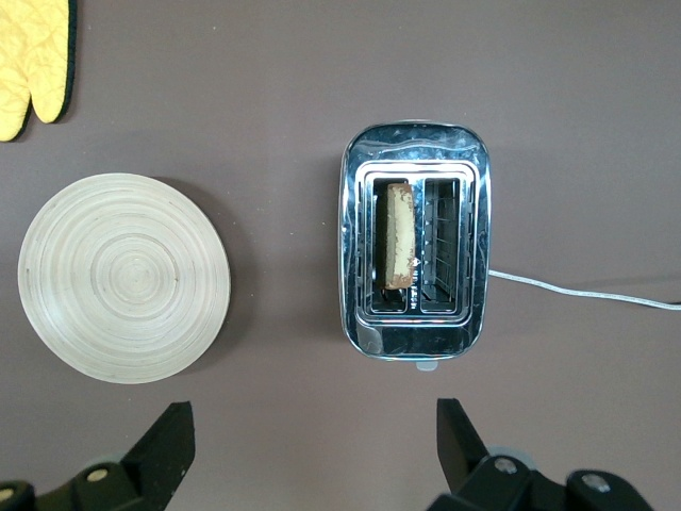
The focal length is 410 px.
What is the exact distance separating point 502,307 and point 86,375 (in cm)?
65.4

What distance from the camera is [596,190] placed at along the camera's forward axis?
0.587 m

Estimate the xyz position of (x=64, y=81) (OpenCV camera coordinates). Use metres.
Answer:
(-0.396, -0.250, 0.579)

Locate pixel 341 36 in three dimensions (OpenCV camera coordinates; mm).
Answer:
(-3, -309, 573)

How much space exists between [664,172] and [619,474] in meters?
0.464

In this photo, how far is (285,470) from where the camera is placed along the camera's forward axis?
0.652 meters

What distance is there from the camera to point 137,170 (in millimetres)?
605

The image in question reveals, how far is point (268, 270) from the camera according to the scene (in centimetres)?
61.6

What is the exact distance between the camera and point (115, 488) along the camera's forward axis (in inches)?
3.89

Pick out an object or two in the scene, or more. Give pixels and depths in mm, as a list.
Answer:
- toaster [416,332]: 438 mm
- plate [123,278]: 609 mm
- toast [398,234]: 416 mm

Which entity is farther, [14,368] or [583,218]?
[14,368]

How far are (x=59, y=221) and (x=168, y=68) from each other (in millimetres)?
269

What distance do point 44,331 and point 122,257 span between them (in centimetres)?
15.5

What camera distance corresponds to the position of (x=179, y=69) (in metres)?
0.585

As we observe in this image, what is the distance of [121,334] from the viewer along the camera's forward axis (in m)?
0.613

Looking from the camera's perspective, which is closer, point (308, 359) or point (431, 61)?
point (431, 61)

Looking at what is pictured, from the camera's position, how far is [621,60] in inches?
22.29
